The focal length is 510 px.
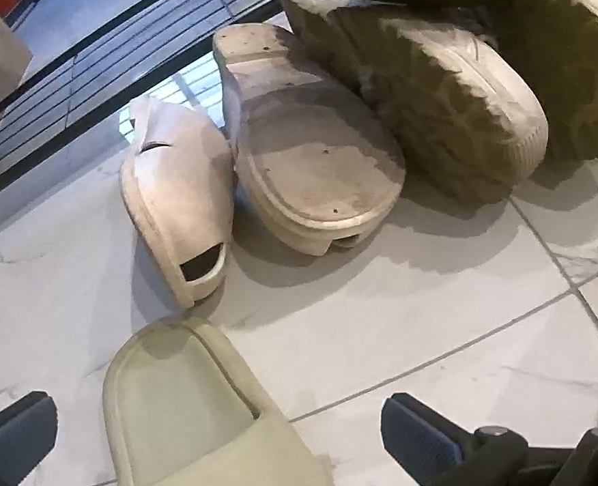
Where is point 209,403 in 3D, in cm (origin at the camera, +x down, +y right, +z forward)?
(8.6, -4.7, 26.2)

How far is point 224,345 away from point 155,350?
2.04 inches

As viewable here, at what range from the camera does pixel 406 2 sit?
0.231 metres

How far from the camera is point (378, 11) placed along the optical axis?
0.770 feet

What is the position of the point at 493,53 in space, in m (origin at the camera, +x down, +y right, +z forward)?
(-0.092, 0.097, 0.225)

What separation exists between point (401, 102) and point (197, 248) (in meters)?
0.134

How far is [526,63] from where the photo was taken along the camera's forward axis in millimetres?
243

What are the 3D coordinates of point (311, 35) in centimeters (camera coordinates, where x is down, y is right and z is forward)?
(-15.1, 1.3, 35.1)

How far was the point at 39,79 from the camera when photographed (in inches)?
29.22

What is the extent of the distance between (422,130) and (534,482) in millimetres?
213

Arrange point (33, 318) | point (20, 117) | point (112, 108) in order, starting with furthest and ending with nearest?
point (20, 117), point (112, 108), point (33, 318)

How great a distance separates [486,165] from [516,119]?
0.097 ft

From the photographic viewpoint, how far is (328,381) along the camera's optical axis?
0.807ft

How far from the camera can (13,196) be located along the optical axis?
1.843ft

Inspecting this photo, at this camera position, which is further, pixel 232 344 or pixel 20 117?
pixel 20 117

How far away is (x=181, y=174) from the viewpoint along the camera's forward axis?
26.6 centimetres

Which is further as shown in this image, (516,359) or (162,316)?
(162,316)

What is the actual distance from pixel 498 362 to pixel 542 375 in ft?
0.072

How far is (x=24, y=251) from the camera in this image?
460 mm

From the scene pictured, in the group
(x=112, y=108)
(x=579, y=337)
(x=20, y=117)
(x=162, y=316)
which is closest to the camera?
(x=579, y=337)

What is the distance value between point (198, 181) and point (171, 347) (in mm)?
104

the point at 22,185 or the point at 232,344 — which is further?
the point at 22,185

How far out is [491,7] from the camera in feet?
0.817
